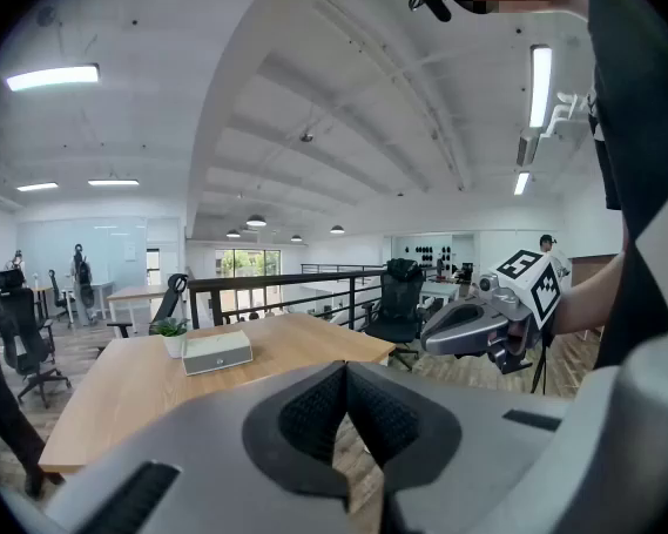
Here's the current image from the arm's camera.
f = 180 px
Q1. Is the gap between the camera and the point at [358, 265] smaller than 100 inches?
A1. no

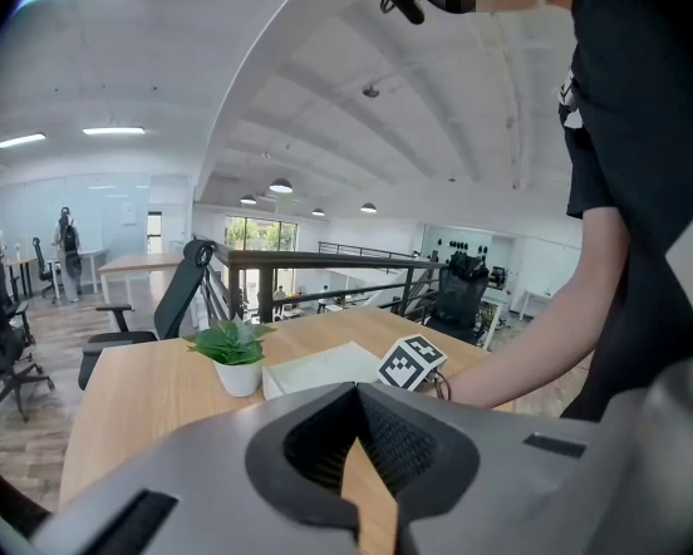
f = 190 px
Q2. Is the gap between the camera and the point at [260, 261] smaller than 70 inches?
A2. yes

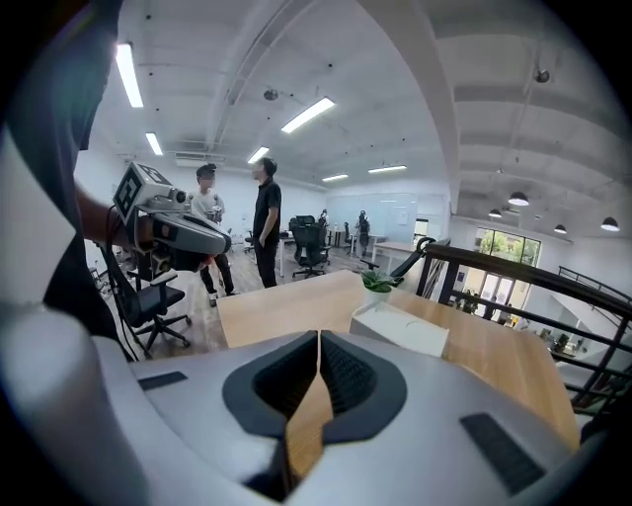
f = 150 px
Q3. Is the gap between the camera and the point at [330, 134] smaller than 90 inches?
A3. no

